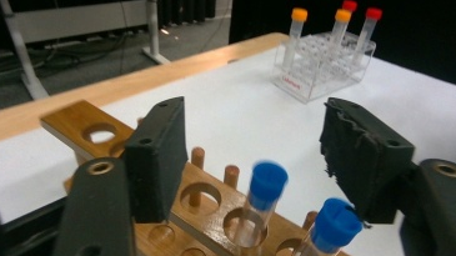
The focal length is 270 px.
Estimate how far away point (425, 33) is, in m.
0.911
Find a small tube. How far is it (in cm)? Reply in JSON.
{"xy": [269, 174], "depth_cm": 12.3}
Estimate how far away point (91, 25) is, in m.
1.594
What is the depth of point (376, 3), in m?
1.025
